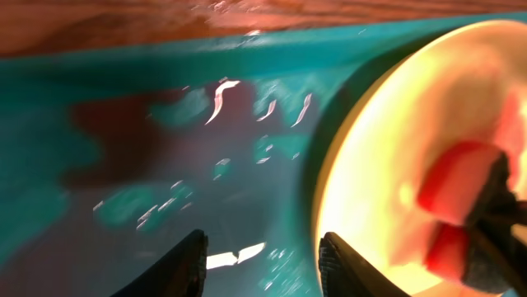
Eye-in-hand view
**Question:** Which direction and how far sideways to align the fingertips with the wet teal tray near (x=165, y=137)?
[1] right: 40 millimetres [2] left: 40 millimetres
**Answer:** 2

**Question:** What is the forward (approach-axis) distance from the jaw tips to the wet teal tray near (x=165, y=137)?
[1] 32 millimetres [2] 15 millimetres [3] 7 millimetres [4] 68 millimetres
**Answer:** 1

